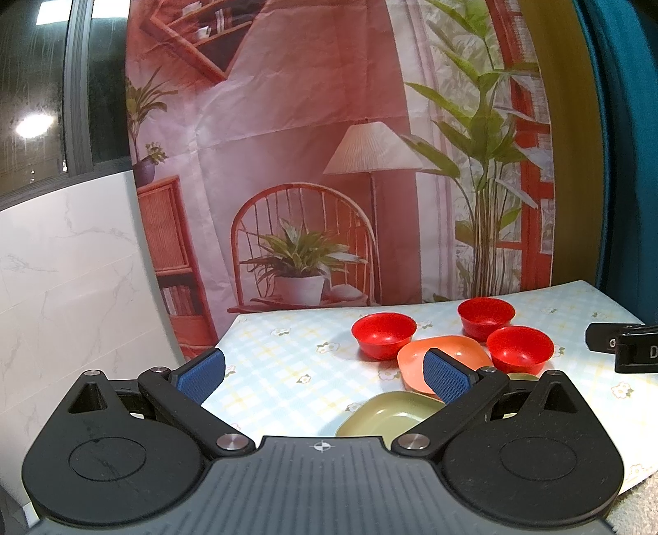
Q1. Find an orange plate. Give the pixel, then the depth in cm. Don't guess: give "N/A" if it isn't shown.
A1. (411, 362), 44.8 cm

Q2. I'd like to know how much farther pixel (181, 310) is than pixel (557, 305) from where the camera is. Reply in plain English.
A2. 37.9 cm behind.

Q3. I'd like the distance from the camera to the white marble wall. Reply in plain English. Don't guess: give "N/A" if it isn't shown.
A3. The white marble wall sits about 74.1 cm away.

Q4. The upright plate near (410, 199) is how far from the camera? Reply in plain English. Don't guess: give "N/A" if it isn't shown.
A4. N/A

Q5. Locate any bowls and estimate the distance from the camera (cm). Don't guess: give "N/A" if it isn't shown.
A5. (383, 334), 55.3 cm

